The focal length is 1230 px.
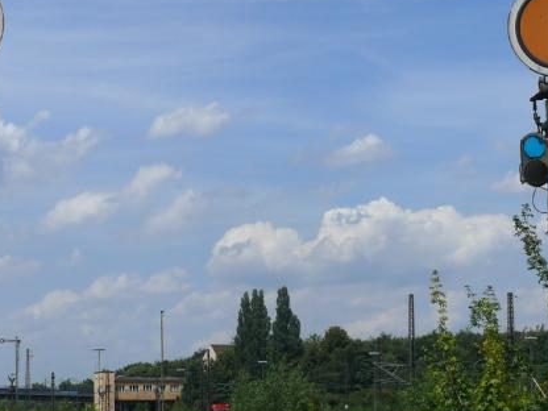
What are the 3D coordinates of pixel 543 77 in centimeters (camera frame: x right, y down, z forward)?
(262, -124, 1203)

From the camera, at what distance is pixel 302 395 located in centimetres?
4085

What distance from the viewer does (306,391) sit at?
135 feet

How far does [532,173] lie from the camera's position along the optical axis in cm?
1141

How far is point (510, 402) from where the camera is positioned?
10.9 meters

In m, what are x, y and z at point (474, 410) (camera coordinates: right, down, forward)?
(1.80, 1.84, 10.95)

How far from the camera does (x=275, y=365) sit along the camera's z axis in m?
43.5

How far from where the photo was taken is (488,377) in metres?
10.9

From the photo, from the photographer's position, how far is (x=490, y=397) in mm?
10859

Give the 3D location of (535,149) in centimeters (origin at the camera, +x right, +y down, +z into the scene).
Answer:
(243, -52, 1145)

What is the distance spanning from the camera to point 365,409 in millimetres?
50927

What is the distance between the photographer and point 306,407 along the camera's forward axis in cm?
3912
